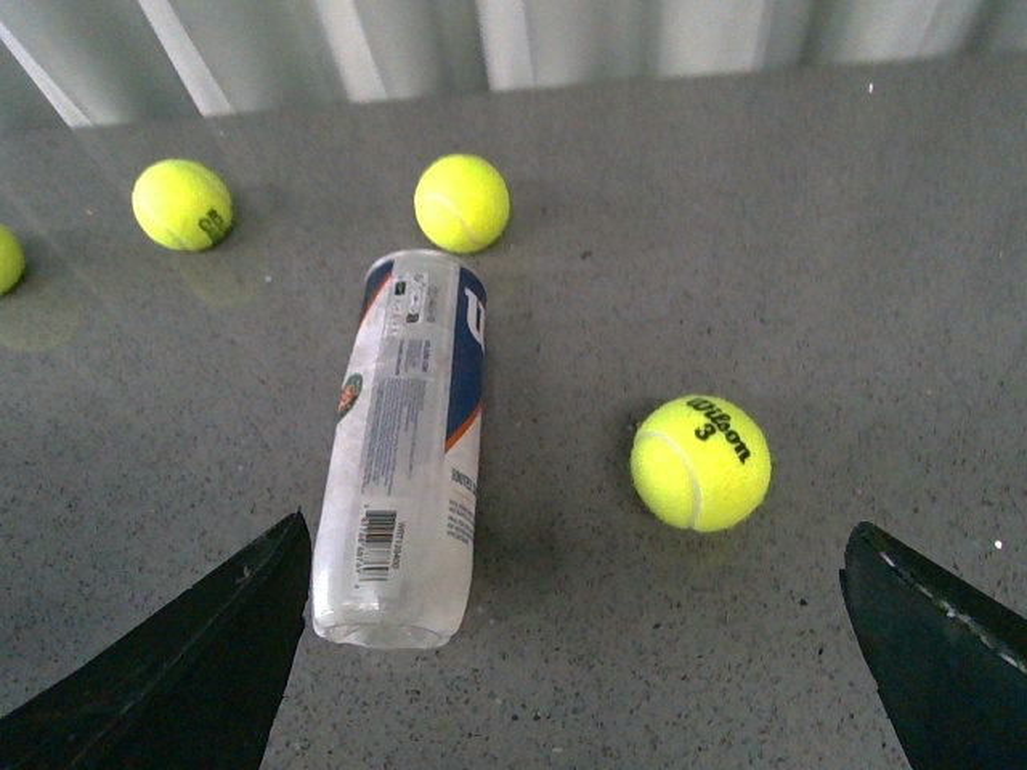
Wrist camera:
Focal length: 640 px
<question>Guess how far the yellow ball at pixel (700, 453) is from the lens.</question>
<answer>28.8 centimeters</answer>
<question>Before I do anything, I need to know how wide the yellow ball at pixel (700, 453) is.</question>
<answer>6.3 centimeters</answer>
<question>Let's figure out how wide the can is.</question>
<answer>7.1 centimeters</answer>
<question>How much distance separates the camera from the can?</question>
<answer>27.0 centimeters</answer>
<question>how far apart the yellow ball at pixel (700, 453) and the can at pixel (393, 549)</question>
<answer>14.1 centimeters</answer>
